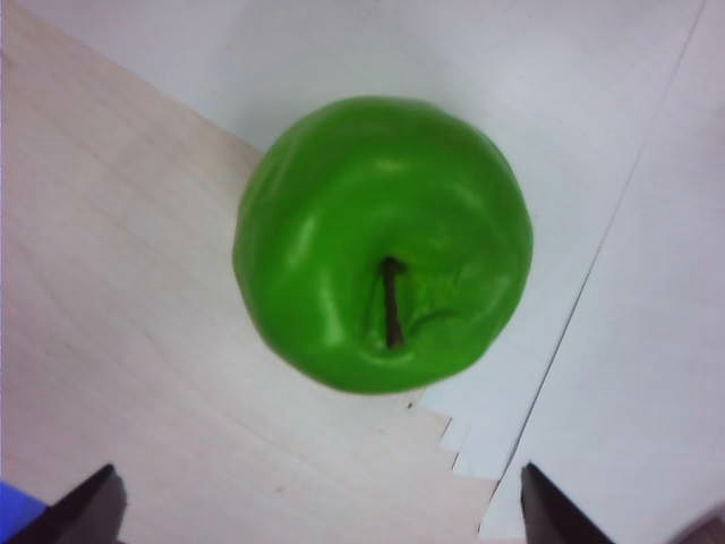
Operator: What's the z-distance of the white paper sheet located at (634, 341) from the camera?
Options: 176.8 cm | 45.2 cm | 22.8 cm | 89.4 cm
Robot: 22.8 cm
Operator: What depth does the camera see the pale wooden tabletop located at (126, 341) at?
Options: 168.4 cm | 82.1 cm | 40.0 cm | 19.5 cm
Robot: 19.5 cm
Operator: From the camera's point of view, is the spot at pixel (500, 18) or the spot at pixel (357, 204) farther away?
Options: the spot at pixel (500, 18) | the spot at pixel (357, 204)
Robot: the spot at pixel (500, 18)
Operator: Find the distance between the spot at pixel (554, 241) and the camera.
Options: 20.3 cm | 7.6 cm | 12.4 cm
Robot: 20.3 cm
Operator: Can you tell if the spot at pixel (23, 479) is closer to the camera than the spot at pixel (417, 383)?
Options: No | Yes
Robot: No
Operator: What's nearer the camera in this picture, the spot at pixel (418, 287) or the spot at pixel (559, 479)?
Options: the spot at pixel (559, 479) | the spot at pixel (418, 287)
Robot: the spot at pixel (418, 287)
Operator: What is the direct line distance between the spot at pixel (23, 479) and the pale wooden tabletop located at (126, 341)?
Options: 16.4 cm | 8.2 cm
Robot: 8.2 cm
